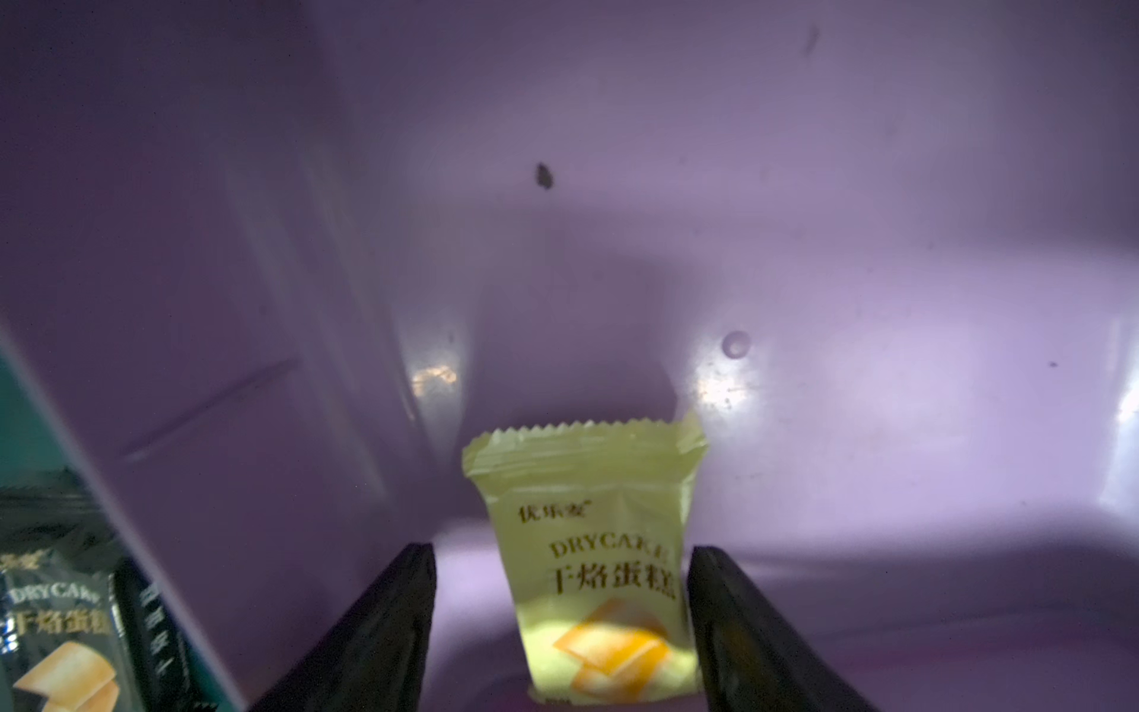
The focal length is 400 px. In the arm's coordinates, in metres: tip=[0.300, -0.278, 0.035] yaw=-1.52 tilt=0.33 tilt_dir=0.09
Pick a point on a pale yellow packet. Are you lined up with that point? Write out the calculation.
Pale yellow packet: pixel (592, 555)
Where the gripper would land: (564, 574)
Error right in the image ≈ 0.006 m
Error up in the image ≈ 0.007 m
Image right, in the arm's axes = (cos(yaw), sin(yaw)) = (cos(-1.52), sin(-1.52)) = (0.051, -0.999)
Image up, in the arm's axes = (-sin(yaw), cos(yaw)) = (0.999, 0.051)
Move = error right · image right + error up · image up = 0.006 · (0.051, -0.999) + 0.007 · (0.999, 0.051) = (0.007, -0.006) m
Target = tip + move = (0.300, -0.278) + (0.007, -0.006) = (0.307, -0.284) m
Length of the move = √(0.007² + (-0.006)²) = 0.009 m
Lined up (within 0.02 m)? 0.009 < 0.02, so yes
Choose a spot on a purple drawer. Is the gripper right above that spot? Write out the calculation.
Purple drawer: pixel (863, 277)
Where the gripper would land: (564, 574)
Error right in the image ≈ 0.066 m
Error up in the image ≈ 0.066 m
Image right, in the arm's axes = (cos(yaw), sin(yaw)) = (cos(-1.52), sin(-1.52)) = (0.051, -0.999)
Image up, in the arm's axes = (-sin(yaw), cos(yaw)) = (0.999, 0.051)
Move = error right · image right + error up · image up = 0.066 · (0.051, -0.999) + 0.066 · (0.999, 0.051) = (0.069, -0.063) m
Target = tip + move = (0.300, -0.278) + (0.069, -0.063) = (0.369, -0.341) m
Length of the move = √(0.069² + (-0.063)²) = 0.093 m
Lined up (within 0.02 m)? 0.093 ≥ 0.02, so no
